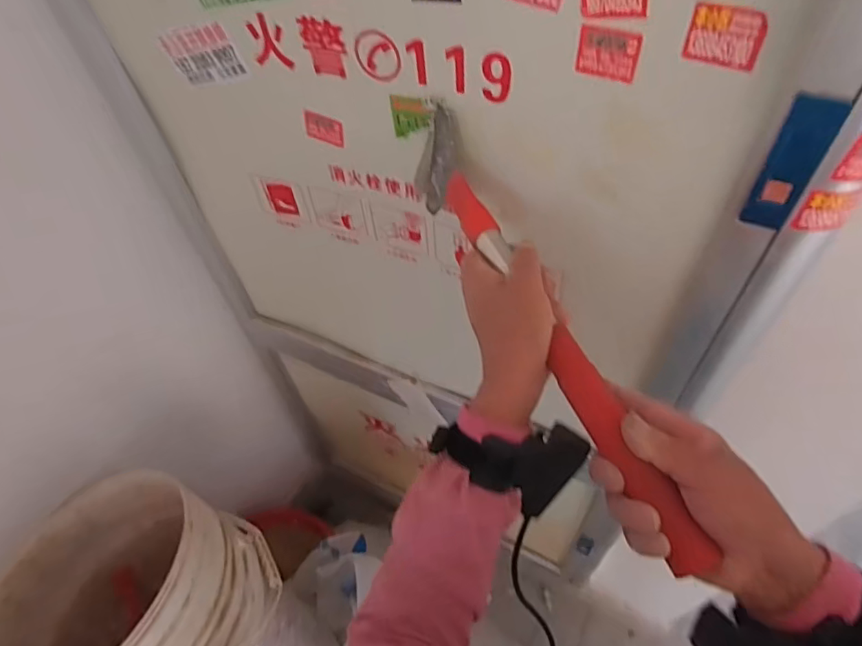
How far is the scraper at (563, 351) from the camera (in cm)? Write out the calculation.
Opposite edges: (426, 138), (694, 577)
Physical size ~ 38.1 cm
Size in the image = sqrt((694 - 426)**2 + (577 - 138)**2) = 514 px
Focal length ~ 550 px
Distance from the camera = focal length * physical size / size in the image = 550 * 38.1 / 514 = 40.8 cm
